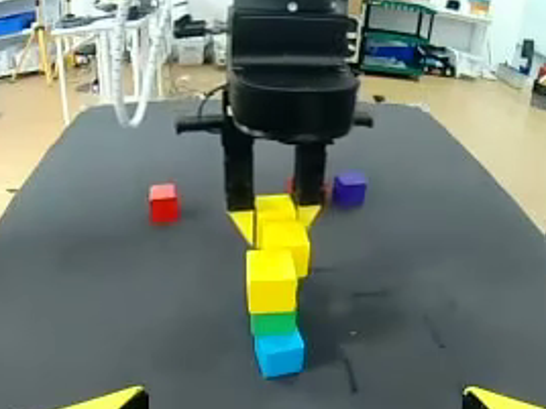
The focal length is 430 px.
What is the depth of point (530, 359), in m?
0.339
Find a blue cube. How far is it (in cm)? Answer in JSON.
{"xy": [278, 351], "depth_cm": 29.2}
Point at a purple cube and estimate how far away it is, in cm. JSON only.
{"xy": [351, 186], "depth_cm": 49.5}
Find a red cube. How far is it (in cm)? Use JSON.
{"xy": [166, 206], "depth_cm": 44.1}
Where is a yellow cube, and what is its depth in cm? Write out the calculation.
Pixel: (269, 269)
Opposite edges: (271, 251), (271, 312)
Span in the image = 312 - 251 = 61 px
Real span ≈ 4.0 cm
Distance = focal length × real span / span in the image = 430 × 4.0 / 61 = 28.2 cm
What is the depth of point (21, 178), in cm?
192.1
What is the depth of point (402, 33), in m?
4.073
